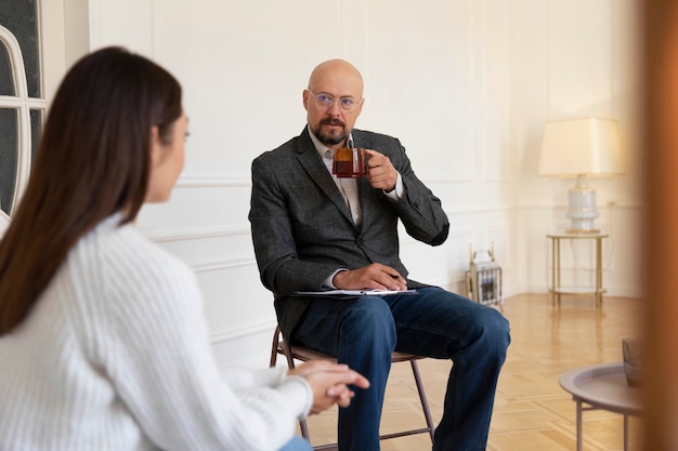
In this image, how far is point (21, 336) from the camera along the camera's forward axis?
1.09m

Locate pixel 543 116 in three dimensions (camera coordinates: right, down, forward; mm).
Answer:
(1739, -932, 6480)

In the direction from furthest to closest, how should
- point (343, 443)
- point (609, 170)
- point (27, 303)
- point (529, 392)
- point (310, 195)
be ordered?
point (609, 170) > point (529, 392) > point (310, 195) > point (343, 443) > point (27, 303)

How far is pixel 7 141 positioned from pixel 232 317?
136 centimetres

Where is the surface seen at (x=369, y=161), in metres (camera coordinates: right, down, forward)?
(0.10, -0.20, 2.42)

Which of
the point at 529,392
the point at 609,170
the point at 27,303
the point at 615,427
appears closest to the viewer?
the point at 27,303

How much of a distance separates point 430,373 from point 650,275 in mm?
3586

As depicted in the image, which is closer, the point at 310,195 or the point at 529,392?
the point at 310,195

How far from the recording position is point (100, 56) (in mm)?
1147

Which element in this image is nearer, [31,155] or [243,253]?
[31,155]

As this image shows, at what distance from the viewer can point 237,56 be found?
12.1ft

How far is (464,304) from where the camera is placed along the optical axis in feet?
7.68

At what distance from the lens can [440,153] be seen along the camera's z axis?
217 inches

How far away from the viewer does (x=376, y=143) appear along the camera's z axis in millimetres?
2754

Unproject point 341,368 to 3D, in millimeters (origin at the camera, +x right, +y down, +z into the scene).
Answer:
(5, 261, 1391)

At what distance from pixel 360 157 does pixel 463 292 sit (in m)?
3.67

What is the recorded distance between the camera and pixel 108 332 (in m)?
1.04

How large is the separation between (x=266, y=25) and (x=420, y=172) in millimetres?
1830

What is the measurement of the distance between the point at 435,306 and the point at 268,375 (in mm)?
1020

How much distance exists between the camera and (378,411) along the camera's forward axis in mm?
2111

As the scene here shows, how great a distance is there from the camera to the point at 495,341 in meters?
2.24

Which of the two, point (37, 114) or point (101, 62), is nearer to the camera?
point (101, 62)

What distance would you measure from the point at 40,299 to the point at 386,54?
3.99 meters
